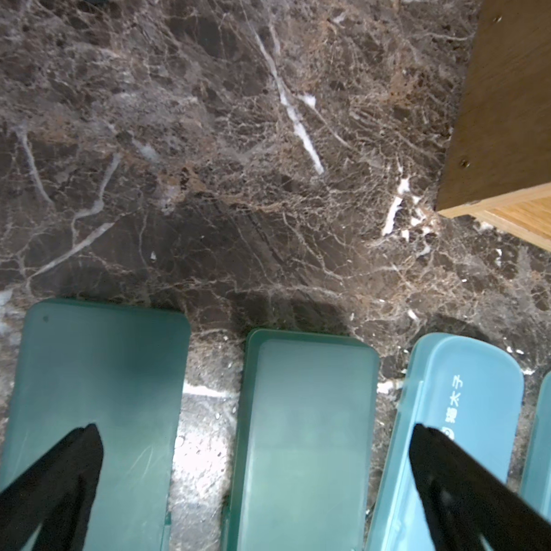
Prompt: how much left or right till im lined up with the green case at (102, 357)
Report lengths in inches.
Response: Approximately 2.7 in to the left.

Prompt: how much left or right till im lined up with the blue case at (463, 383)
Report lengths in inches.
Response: Approximately 4.7 in to the right.

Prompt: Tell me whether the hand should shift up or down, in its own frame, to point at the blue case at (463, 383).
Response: Go down.

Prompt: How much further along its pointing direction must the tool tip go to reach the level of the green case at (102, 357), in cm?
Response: 4.0 cm ahead.

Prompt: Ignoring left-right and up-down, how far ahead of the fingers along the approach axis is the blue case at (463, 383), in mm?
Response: 72 mm more.

